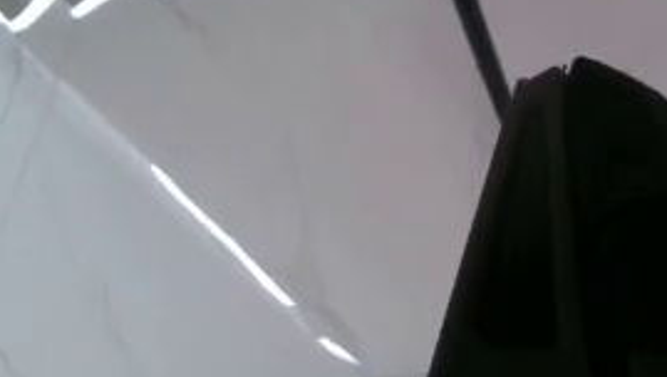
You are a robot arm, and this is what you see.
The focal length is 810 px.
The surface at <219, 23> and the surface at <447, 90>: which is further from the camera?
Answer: The surface at <219, 23>
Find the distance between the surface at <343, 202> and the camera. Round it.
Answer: Around 1.2 metres
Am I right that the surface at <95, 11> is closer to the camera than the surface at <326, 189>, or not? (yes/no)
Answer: No
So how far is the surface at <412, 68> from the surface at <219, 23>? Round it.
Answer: Around 0.4 metres
